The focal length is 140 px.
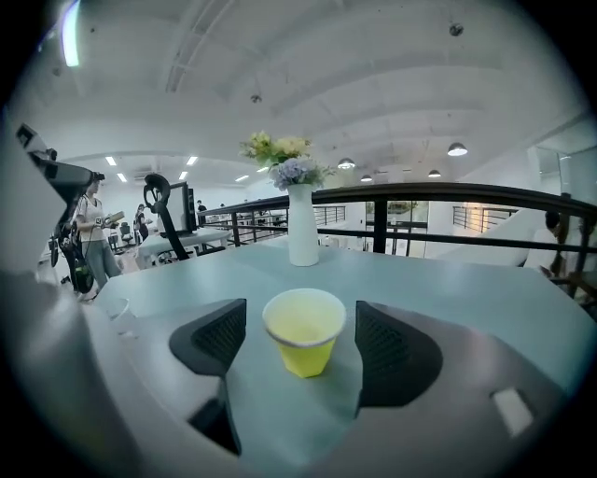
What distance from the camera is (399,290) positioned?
0.837 feet

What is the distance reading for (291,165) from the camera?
1.009 ft

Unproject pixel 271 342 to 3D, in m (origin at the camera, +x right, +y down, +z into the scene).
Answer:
(-0.039, 0.151, 0.168)

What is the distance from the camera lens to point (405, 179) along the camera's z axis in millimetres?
4711

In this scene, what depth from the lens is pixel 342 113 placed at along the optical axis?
3.18m

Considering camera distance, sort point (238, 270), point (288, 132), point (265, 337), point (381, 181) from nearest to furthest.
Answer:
point (265, 337)
point (238, 270)
point (288, 132)
point (381, 181)

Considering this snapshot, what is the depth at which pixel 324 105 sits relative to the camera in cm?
288.1

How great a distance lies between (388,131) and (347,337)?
553.6 centimetres

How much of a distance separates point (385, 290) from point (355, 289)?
0.214 ft

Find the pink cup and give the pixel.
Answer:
(116, 313)

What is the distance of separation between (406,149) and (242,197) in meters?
7.14

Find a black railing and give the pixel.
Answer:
(447, 193)

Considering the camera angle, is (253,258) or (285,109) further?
(285,109)

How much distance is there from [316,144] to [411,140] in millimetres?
3396

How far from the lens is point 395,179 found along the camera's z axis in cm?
496.6

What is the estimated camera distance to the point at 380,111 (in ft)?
9.30

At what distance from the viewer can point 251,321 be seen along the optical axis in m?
0.21

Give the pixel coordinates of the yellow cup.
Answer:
[304, 331]

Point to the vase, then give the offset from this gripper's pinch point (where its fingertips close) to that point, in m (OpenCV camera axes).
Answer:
[302,237], offset (0.016, -0.043, 0.307)

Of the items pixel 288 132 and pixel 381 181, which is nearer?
pixel 288 132

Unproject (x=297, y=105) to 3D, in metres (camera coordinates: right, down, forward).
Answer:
(-0.061, -3.281, 2.860)
